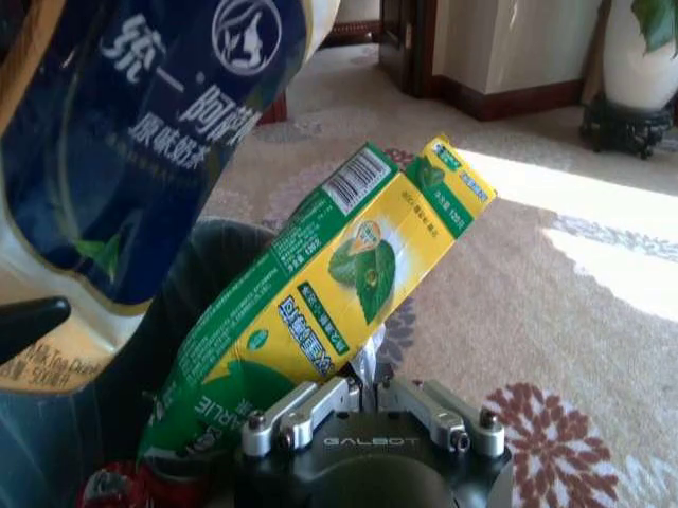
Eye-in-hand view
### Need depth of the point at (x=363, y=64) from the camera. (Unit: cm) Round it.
266 centimetres.

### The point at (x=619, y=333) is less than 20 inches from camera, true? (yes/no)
No.

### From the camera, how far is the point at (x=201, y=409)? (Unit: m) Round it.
0.16 metres.

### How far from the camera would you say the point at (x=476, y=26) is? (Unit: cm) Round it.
165 centimetres.

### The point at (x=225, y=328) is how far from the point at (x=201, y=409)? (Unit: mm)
31 millimetres.

